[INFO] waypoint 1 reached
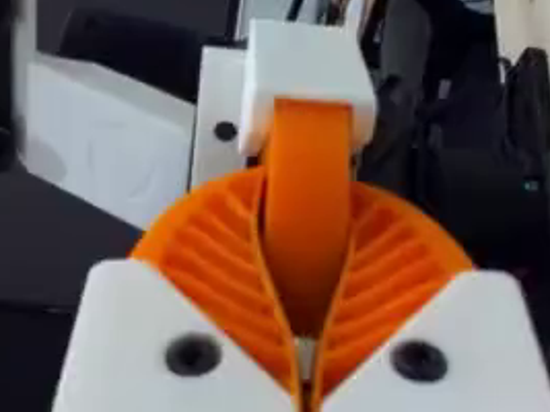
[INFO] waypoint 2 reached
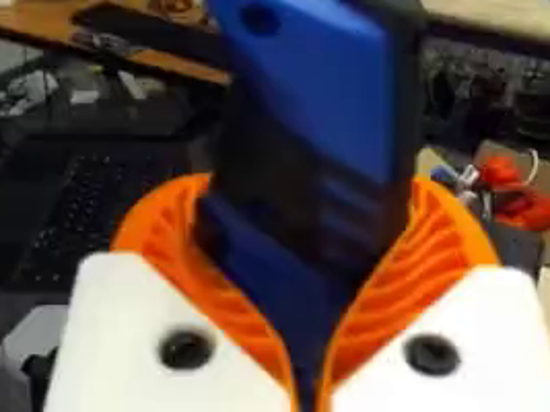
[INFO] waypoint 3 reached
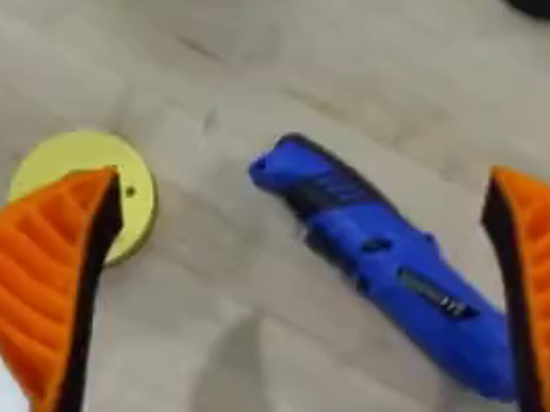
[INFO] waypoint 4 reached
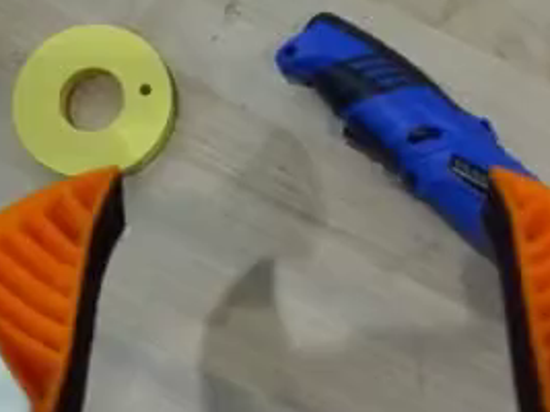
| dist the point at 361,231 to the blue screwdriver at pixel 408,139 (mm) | 65 |
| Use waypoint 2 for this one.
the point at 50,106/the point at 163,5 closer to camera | point at 163,5 |
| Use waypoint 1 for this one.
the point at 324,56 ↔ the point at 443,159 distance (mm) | 205 |
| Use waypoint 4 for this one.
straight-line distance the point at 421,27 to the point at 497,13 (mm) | 46 |
